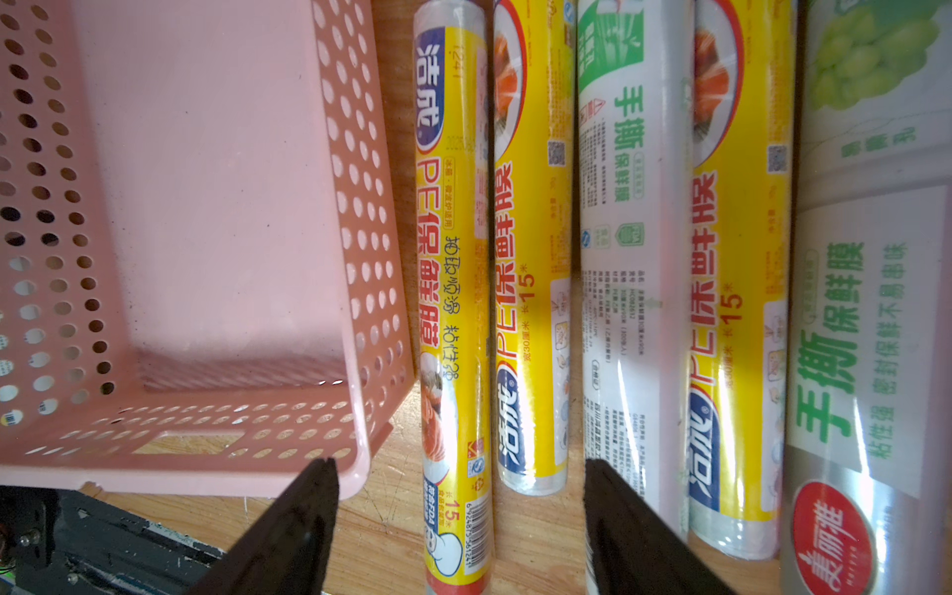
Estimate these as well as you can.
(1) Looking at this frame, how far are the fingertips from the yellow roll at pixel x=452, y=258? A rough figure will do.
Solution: 10 cm
